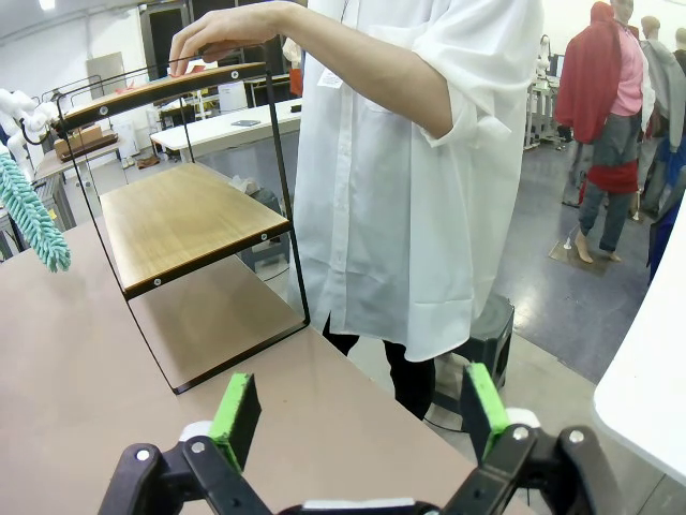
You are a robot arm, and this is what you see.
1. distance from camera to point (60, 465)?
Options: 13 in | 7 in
13 in
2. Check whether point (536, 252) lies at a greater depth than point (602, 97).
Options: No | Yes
Yes
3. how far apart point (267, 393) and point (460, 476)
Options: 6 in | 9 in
9 in
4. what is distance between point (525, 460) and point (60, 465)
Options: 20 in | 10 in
20 in
